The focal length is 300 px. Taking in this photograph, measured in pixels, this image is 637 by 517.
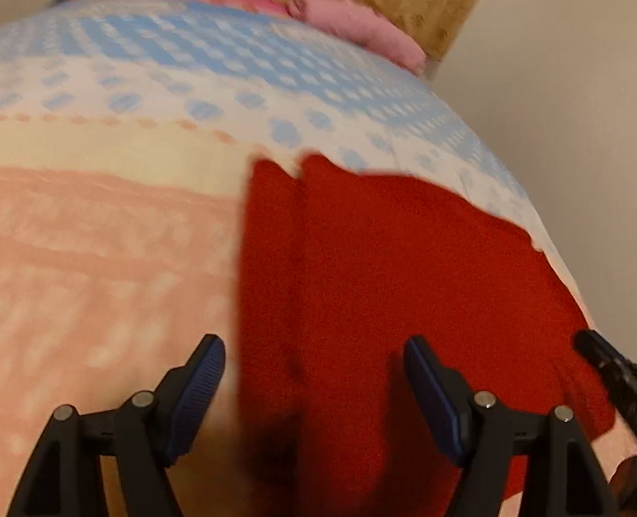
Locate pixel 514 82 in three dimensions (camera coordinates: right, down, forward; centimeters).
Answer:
(122.5, -109.0, 133.8)

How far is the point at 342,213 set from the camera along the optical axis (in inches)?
7.58

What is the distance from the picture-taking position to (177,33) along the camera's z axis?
36.6cm

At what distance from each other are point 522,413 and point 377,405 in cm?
6.7

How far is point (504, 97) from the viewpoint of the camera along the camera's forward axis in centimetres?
142.8

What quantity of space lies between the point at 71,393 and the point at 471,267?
0.26 m

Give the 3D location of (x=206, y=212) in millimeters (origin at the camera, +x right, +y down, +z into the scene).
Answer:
(-64, -27, 163)

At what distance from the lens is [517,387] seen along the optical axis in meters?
0.16

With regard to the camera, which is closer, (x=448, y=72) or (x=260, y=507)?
(x=260, y=507)

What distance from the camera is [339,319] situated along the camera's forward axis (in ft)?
0.47

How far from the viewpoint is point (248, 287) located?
0.14m

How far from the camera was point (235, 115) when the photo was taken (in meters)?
0.24

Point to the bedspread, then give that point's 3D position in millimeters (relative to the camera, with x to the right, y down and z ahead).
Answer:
(75, 245), at (-121, -7, 114)

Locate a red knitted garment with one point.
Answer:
(394,294)

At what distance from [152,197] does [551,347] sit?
33.6 cm

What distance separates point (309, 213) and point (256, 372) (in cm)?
9.9

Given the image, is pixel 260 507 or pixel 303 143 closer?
pixel 260 507

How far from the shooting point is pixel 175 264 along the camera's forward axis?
0.14 meters

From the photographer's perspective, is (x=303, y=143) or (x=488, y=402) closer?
(x=488, y=402)

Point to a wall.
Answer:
[589,147]
